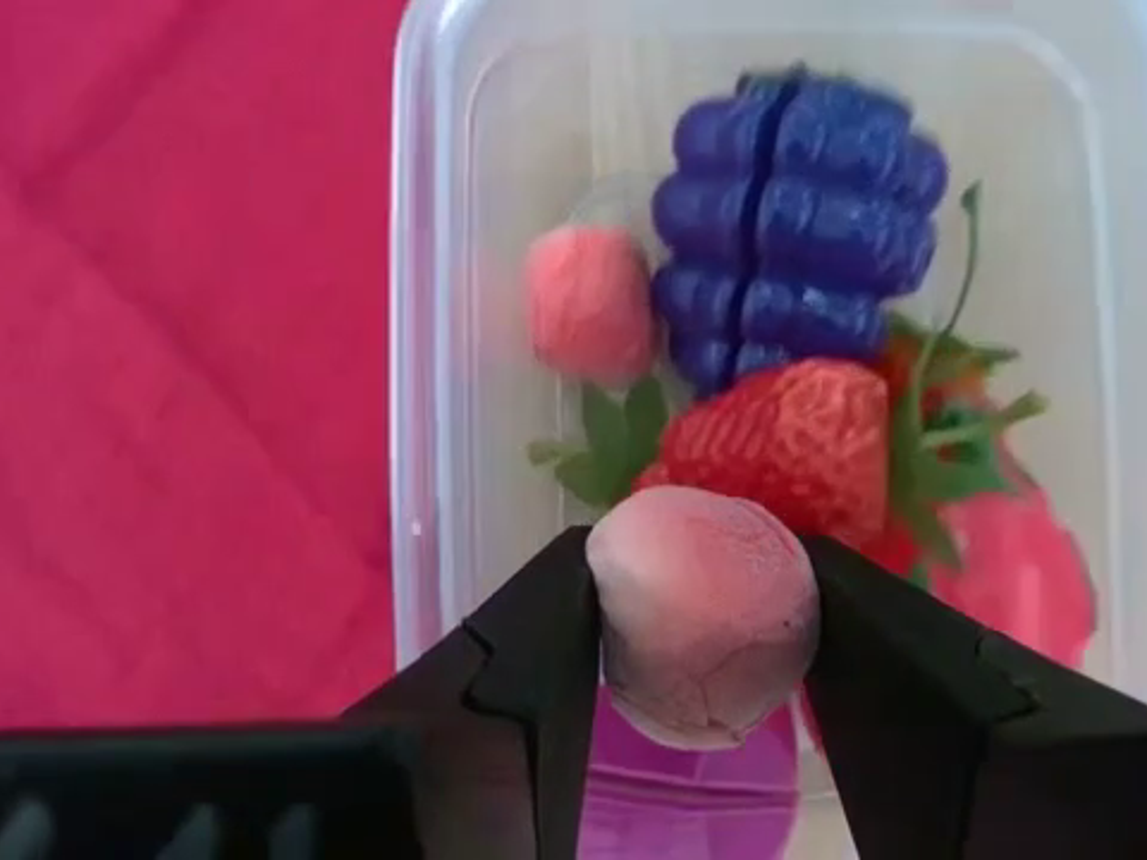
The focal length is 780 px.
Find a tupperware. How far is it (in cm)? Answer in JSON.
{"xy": [1057, 87], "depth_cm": 16.7}
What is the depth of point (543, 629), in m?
0.07
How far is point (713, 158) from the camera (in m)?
0.12
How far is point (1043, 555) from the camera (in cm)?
11.7
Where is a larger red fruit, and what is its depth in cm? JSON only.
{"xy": [777, 445], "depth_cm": 11.3}
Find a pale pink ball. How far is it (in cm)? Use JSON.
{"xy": [696, 560], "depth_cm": 8.7}
